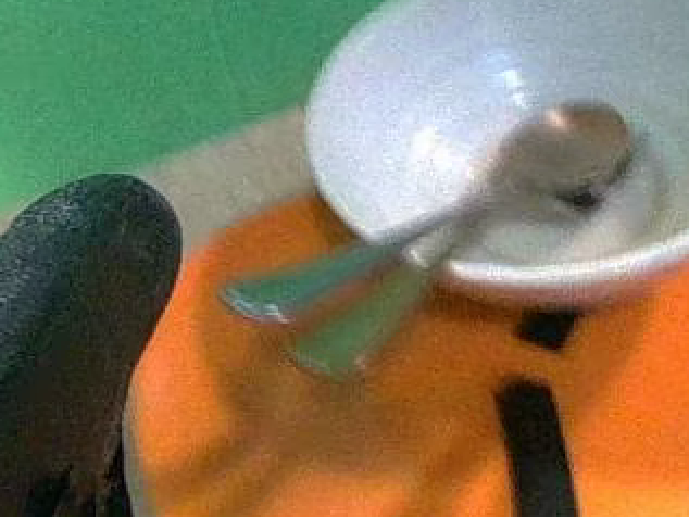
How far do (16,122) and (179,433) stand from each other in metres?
0.17

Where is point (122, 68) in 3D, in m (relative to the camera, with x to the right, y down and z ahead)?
(-0.093, -0.080, 0.368)

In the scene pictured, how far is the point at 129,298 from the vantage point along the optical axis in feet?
0.29

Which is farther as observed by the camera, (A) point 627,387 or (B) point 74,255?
(A) point 627,387

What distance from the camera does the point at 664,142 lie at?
0.965 feet

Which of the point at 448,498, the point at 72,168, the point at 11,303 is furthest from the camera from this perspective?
the point at 72,168

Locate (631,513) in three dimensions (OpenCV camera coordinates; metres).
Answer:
(0.072, 0.063, 0.227)

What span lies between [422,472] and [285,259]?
0.09 metres

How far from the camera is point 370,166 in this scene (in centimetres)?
28.8

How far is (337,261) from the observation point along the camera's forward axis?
0.25 m

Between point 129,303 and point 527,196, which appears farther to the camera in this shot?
point 527,196

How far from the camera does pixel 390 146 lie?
0.977ft

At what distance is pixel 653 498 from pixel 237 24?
0.25 meters

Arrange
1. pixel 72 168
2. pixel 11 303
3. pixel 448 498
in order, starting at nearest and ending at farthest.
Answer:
pixel 11 303 < pixel 448 498 < pixel 72 168

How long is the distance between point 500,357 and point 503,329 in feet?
0.04

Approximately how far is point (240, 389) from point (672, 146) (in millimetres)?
161

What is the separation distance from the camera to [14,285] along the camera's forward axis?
7.4 cm

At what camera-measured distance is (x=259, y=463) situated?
0.846 feet

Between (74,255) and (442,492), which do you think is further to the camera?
(442,492)

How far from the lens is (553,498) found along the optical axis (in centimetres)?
23.1

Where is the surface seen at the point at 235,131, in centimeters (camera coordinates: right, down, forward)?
(-5.0, -5.9, 40.6)

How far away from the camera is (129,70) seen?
0.37m
